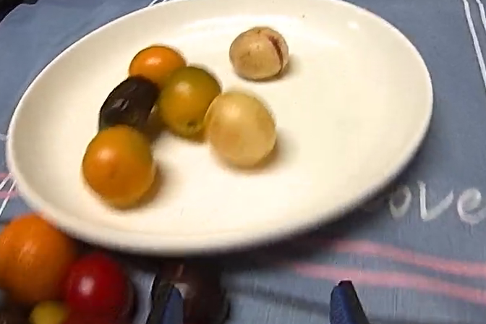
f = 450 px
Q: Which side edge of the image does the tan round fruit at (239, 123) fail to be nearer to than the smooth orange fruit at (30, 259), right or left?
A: left
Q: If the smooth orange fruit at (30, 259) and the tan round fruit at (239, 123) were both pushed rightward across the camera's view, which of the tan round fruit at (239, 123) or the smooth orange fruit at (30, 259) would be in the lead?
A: the tan round fruit
